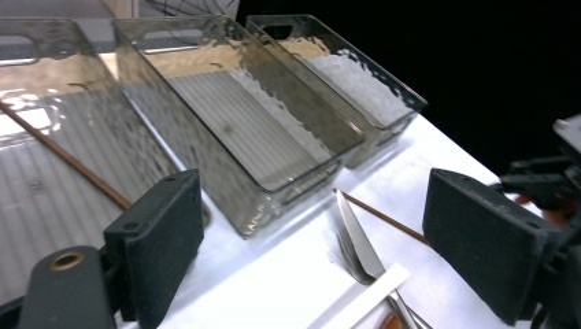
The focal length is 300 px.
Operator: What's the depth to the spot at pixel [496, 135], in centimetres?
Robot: About 84.8 cm from the camera.
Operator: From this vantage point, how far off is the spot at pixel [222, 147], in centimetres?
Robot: It's 24.3 cm away.
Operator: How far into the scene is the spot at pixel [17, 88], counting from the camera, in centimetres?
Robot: Roughly 29.5 cm from the viewpoint.
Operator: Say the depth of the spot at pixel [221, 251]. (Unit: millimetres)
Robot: Maybe 264 mm.
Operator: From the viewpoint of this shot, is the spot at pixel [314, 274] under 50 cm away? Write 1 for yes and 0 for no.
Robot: 1
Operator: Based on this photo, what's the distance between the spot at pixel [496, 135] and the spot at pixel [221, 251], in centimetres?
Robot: Best guess: 89.5 cm.
